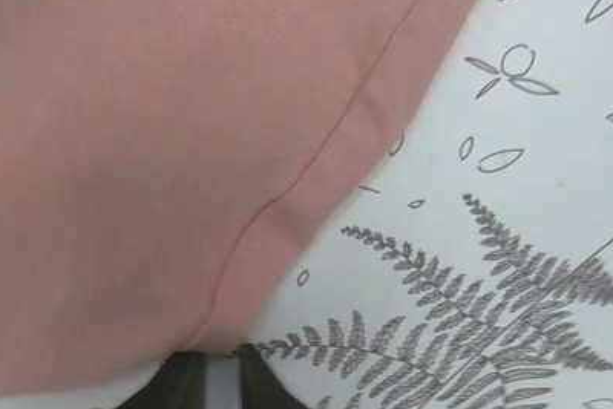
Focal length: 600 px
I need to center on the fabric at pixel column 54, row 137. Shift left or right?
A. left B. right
A
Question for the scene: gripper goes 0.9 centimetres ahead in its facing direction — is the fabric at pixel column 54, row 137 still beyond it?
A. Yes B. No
A
